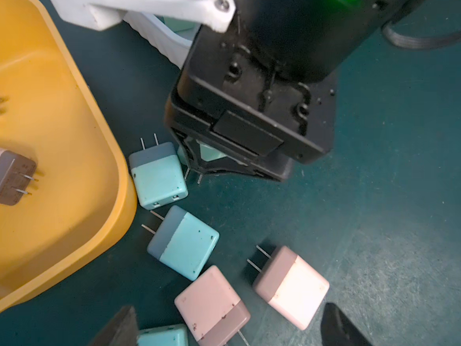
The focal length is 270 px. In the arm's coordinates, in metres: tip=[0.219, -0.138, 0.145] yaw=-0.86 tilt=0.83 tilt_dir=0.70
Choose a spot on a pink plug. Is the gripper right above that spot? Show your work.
Pink plug: pixel (207, 303)
Where the gripper would land: (228, 281)
Offset right in the picture ~ -0.016 m
Offset up in the picture ~ -0.014 m
Picture right, in the arm's axes = (cos(yaw), sin(yaw)) = (cos(-0.86), sin(-0.86)) = (0.652, -0.758)
Picture up, in the arm's axes = (-sin(yaw), cos(yaw)) = (0.758, 0.652)
Move = offset right * picture right + offset up * picture up = -0.016 * (0.652, -0.758) + (-0.014) * (0.758, 0.652) = (-0.021, 0.003) m
Target = tip + move = (0.219, -0.138) + (-0.021, 0.003) = (0.198, -0.135) m
Distance to move = sqrt((-0.021)**2 + 0.003**2) = 0.021 m
Lined up (within 0.02 m)? 0.021 >= 0.02, so no
